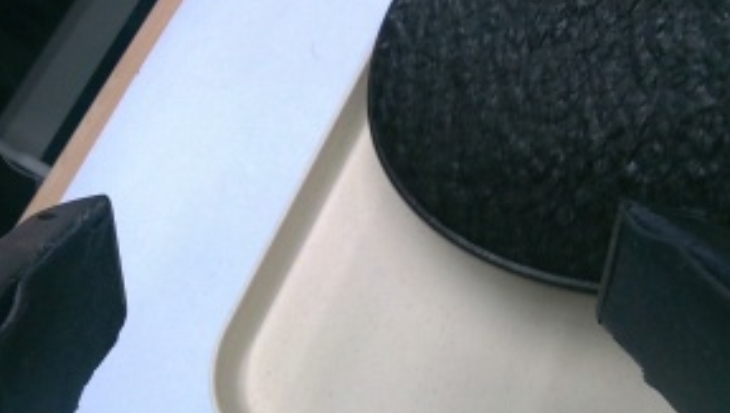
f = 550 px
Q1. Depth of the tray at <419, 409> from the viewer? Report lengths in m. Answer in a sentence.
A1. The picture puts the tray at <419, 409> at a depth of 0.167 meters.

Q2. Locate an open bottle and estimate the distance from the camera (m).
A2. I can't spot any open bottle.

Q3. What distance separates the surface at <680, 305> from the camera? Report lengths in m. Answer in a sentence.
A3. In this image, the depth of the surface at <680, 305> is roughly 0.080 meters.

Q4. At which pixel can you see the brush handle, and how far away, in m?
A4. I don't see the brush handle anywhere in the frame.

